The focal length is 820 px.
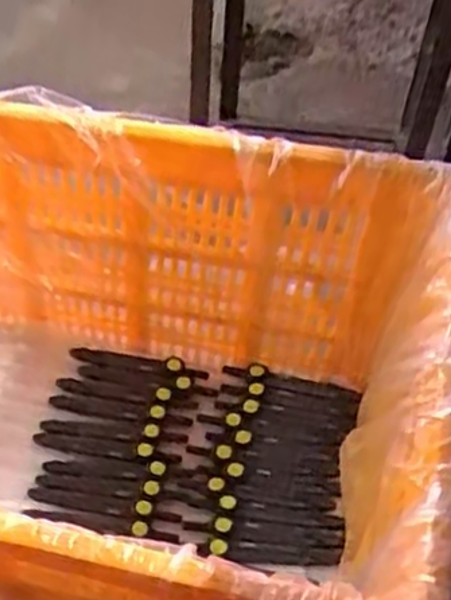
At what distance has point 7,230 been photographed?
2.427 feet

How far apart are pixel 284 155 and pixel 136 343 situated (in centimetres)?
26.5

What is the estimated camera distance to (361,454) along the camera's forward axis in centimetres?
57.6

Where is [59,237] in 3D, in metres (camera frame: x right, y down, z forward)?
(-0.147, -0.054, 0.732)

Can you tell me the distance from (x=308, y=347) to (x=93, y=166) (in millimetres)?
259

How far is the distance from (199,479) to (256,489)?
0.05 metres

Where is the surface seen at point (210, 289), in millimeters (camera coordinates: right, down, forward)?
(-15, -7, 745)

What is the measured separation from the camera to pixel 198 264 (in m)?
0.73

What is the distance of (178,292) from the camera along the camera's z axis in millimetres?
757

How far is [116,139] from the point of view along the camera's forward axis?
2.184ft

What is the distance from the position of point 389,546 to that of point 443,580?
39 mm

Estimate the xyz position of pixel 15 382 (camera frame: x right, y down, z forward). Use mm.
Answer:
(-204, 79, 776)

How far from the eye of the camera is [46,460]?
2.335 feet

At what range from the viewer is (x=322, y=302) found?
730mm

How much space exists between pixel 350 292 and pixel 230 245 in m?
0.11

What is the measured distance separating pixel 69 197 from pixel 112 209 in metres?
0.04

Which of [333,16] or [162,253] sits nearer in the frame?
[162,253]

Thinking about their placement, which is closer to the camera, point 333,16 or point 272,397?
point 272,397

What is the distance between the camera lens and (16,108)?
668mm

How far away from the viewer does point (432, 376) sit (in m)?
0.49
